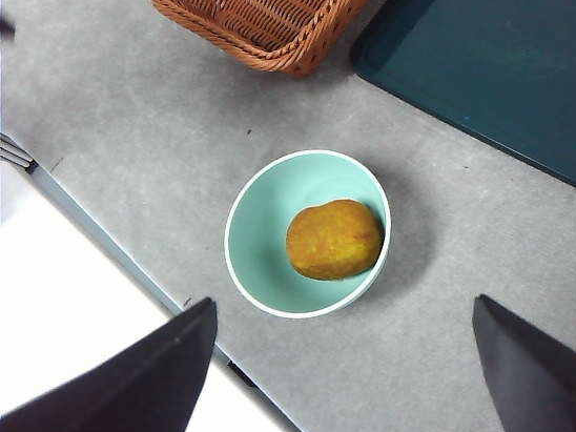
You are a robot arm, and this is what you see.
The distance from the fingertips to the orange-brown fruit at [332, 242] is 20.2 centimetres.
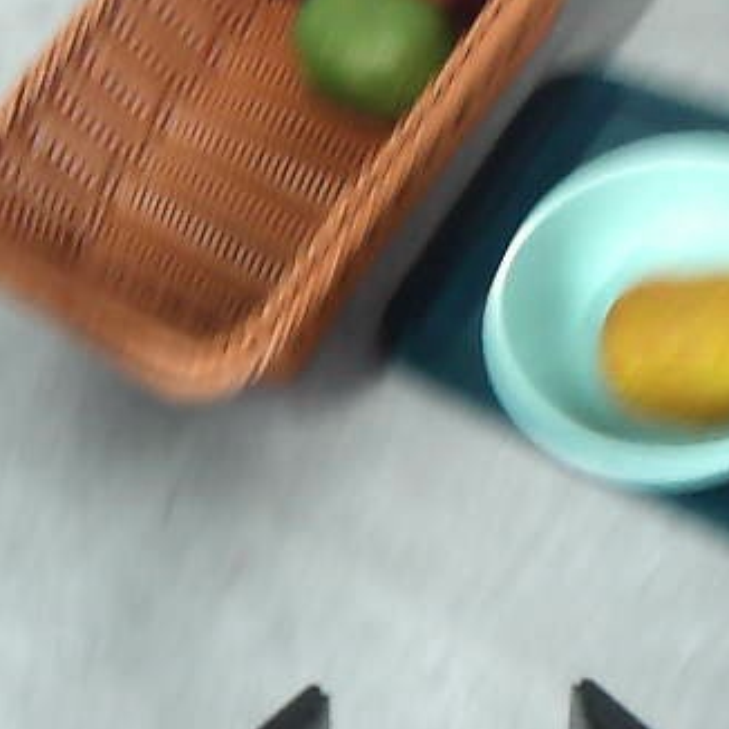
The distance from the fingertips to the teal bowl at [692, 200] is 28.2 centimetres.
